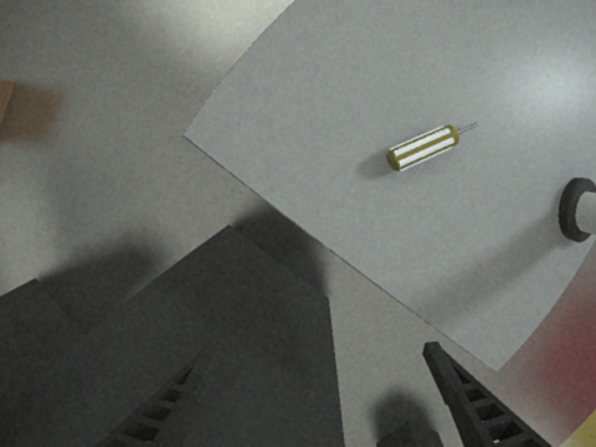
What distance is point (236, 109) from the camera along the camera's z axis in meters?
0.25

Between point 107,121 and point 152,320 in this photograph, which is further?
point 107,121

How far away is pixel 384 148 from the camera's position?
0.25 meters

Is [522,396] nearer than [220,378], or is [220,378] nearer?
[220,378]

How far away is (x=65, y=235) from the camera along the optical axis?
125.2 centimetres

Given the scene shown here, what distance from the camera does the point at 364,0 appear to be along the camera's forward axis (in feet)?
0.72

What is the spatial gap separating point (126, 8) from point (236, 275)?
151.1 centimetres

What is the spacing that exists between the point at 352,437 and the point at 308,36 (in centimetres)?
202.2

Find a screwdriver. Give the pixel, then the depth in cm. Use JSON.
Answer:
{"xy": [424, 147], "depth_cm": 22.9}

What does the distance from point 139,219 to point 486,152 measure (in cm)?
135.8

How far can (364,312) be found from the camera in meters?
1.22

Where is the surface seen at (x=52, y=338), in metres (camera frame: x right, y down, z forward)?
(-1.543, 0.701, 1.155)

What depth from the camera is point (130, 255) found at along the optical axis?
1.24 m

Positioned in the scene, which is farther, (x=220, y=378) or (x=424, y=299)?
(x=220, y=378)

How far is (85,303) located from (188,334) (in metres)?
1.41

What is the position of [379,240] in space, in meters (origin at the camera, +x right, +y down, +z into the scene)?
(0.082, 0.017, 0.272)

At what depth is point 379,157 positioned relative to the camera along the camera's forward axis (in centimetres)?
25.5

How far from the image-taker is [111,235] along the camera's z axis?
122.6cm
